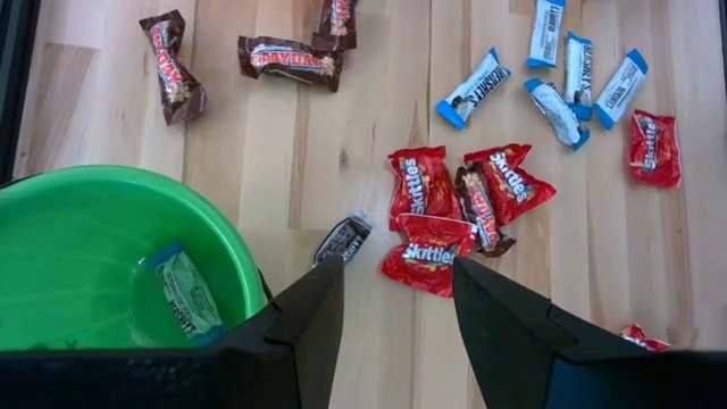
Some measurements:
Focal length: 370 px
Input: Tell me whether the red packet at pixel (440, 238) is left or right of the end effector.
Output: right
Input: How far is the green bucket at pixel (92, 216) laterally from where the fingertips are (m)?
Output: left: 0.185m
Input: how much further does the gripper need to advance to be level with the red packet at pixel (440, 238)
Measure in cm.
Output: 21.1cm
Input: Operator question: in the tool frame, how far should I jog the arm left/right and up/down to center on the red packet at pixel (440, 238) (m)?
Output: right: 0.056m, then down: 0.085m
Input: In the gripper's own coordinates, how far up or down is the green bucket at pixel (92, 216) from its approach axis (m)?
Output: down: 0.029m
